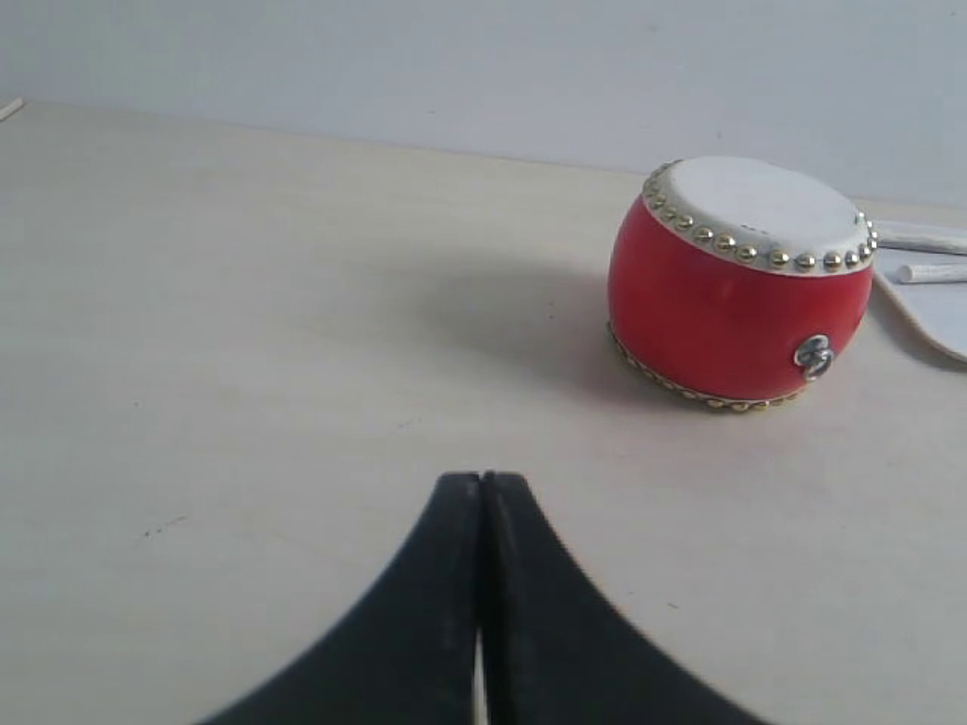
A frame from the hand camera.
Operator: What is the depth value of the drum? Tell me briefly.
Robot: Maybe 35.4 centimetres.
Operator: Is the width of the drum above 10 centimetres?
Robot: Yes.
